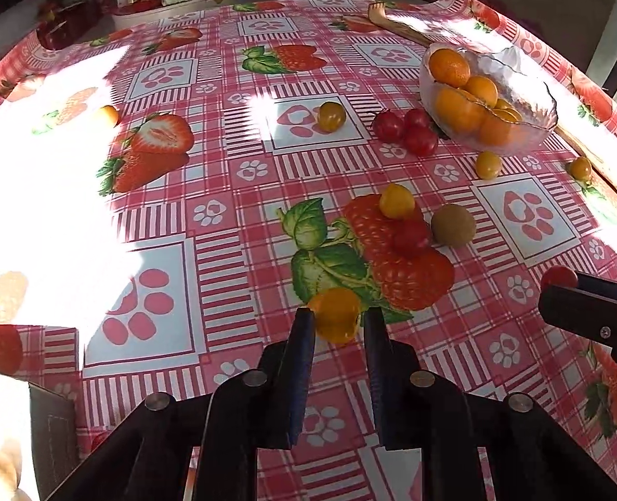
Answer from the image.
Looking through the camera, the yellow-orange tomato at (x=335, y=314) is about 124 mm away.
Looking through the camera, the spot at pixel (x=194, y=429) is about 69 mm away.
Looking through the camera, the spot at pixel (x=268, y=465) is about 109 mm away.
Looking through the camera, the spot at pixel (x=417, y=88) is about 269 mm away.
Looking through the camera, the spot at pixel (x=425, y=258) is about 165 mm away.
Looking through the camera, the spot at pixel (x=400, y=10) is about 426 mm away.
From where the picture was taken, the spot at pixel (x=333, y=317) is about 124 mm away.
